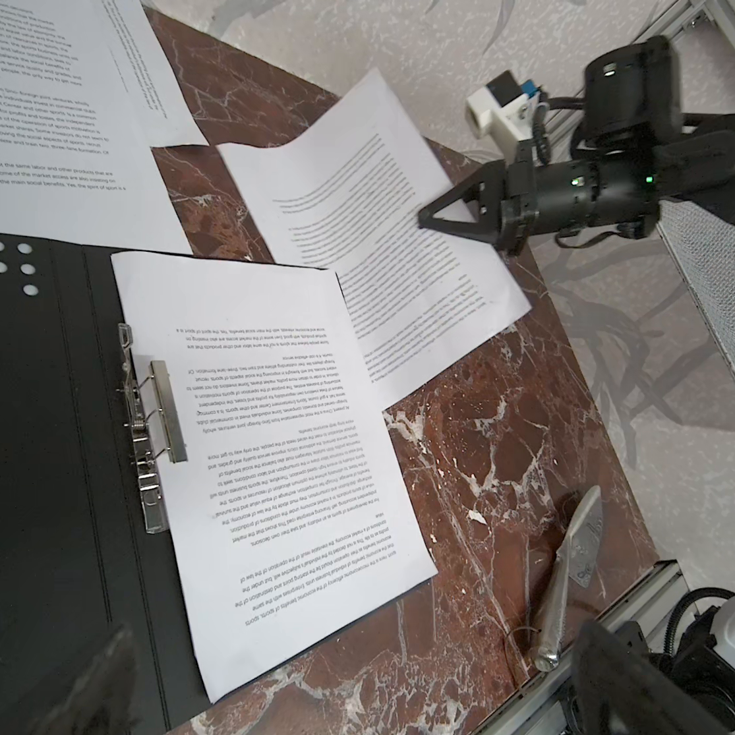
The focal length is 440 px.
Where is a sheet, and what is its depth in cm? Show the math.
Location: (296, 534)
Edge pixels: (241, 262), (321, 638)
Size in pixels = √((321 - 241)² + (638 - 262)²) = 384 px
Actual size ≈ 29.9 cm
Depth = focal length × actual size / size in pixels = 440 × 29.9 / 384 = 34.3 cm
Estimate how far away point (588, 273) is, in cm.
80.3
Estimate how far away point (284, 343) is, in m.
0.399
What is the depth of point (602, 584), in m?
0.573
